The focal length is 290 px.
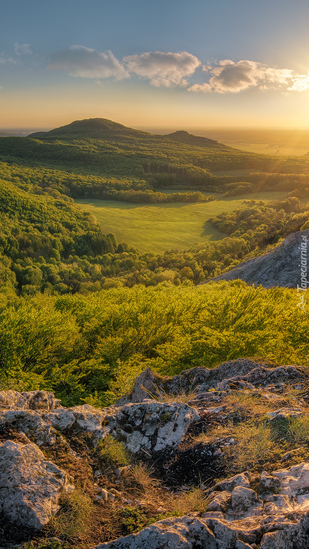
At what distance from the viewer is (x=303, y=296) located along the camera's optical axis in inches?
954

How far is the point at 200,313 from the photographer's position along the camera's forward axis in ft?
82.5

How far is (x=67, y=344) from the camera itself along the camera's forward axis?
2406 centimetres

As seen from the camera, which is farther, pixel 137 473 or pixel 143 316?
pixel 143 316

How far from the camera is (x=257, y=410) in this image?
26.7 feet

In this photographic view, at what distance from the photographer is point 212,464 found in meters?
6.96

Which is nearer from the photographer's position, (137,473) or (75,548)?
(75,548)

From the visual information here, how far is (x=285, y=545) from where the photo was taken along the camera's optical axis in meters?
4.43

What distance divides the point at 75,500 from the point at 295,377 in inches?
331

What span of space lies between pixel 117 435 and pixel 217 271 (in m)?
68.9

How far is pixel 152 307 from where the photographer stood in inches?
1060

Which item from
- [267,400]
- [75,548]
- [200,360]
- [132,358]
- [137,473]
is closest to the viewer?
[75,548]

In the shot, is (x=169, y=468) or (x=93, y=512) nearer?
(x=93, y=512)

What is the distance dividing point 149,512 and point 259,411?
395 cm

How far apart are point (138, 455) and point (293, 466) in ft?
12.5

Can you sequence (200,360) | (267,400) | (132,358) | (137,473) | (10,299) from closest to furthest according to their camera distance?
1. (137,473)
2. (267,400)
3. (200,360)
4. (132,358)
5. (10,299)

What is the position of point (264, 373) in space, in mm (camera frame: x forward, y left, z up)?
(11172, -4283, -3856)

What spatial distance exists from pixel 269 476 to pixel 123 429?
13.4ft

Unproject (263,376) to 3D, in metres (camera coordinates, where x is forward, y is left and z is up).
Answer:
(11.05, -4.22, -3.94)

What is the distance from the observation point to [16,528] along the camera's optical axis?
517 centimetres

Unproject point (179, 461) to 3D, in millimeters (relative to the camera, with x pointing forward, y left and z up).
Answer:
(7277, -635, -4751)

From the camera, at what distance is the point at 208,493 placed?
20.2 ft

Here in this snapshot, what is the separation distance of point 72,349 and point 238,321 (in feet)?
46.8
